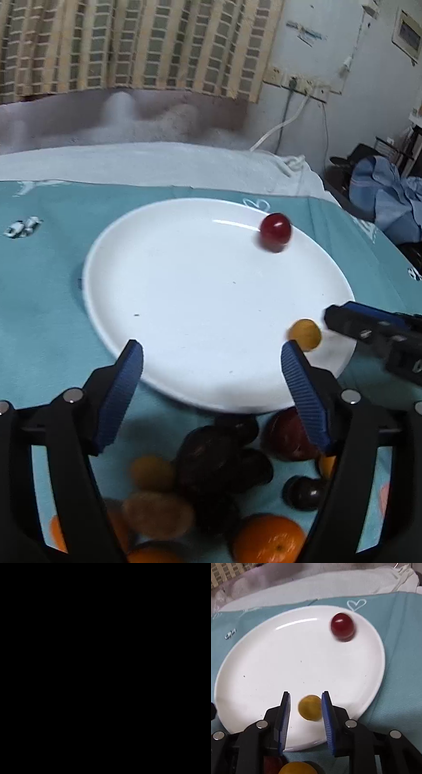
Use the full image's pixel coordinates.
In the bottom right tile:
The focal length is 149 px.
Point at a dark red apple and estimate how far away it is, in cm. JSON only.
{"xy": [342, 626], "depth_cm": 20.7}
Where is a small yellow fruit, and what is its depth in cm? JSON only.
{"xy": [309, 707], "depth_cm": 14.6}
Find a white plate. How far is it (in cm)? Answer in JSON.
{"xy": [260, 669], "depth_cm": 24.2}
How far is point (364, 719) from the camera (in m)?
0.143
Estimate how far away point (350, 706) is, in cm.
15.0
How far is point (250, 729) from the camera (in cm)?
7.1
